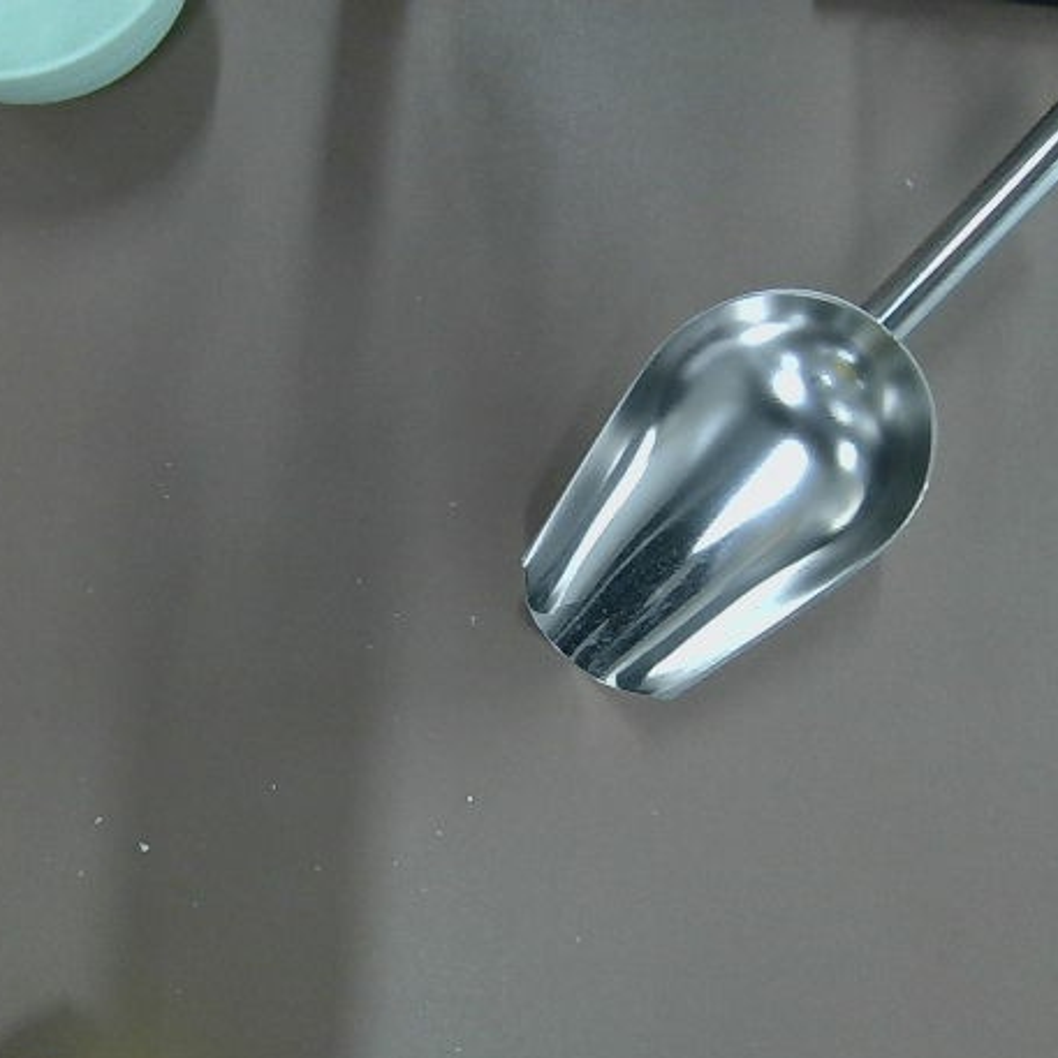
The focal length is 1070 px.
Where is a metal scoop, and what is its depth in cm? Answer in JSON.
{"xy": [755, 468], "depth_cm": 36.1}
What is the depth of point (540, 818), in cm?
38.0
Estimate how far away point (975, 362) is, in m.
0.385
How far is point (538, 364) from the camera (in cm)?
39.2
